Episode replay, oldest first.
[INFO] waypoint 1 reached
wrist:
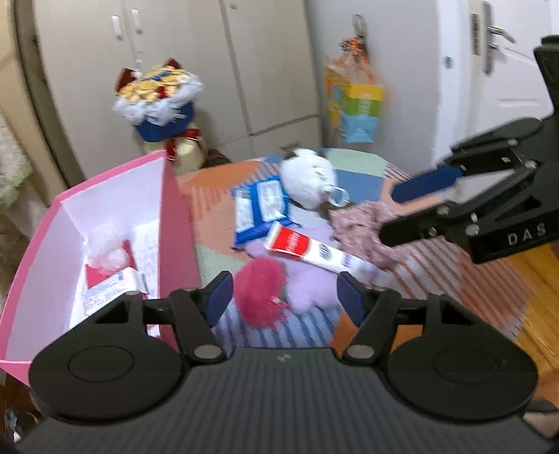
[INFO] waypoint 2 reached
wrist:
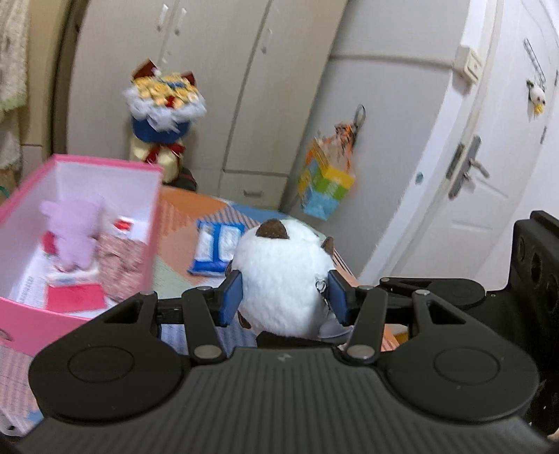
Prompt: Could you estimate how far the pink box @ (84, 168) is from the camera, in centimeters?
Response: 33

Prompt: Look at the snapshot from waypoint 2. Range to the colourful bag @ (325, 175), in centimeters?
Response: 84

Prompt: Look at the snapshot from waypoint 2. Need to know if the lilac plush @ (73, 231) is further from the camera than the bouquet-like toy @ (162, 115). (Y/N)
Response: N.

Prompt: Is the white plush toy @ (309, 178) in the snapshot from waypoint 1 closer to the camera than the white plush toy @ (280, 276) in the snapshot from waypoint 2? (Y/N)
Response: N.

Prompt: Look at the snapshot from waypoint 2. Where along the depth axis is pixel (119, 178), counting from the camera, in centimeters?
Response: 36

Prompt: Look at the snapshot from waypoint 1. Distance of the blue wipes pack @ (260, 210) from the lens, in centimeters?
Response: 34

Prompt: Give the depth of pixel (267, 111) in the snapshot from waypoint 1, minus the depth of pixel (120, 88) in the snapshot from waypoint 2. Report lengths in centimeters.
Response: 30

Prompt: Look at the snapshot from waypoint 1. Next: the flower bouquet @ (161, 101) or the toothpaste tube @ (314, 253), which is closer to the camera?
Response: toothpaste tube

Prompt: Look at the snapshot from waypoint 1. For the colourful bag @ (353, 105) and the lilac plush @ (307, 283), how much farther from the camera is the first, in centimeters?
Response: 47

